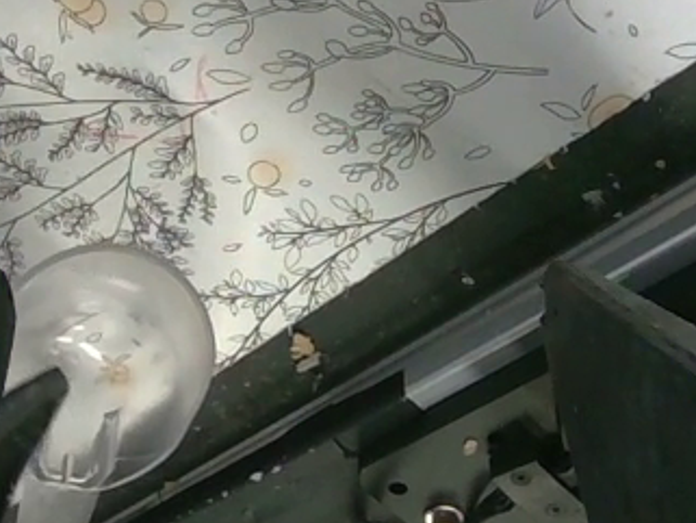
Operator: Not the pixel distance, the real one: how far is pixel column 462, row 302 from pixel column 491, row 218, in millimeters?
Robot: Around 35 millimeters.
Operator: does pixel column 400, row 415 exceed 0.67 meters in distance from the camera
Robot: no
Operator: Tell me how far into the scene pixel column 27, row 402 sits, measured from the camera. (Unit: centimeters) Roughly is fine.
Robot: The depth is 24 centimeters.
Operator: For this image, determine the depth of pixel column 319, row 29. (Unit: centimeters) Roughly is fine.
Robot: The depth is 23 centimeters.
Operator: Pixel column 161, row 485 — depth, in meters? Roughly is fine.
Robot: Approximately 0.36 meters.
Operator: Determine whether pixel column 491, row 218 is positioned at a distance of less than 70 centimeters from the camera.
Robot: yes
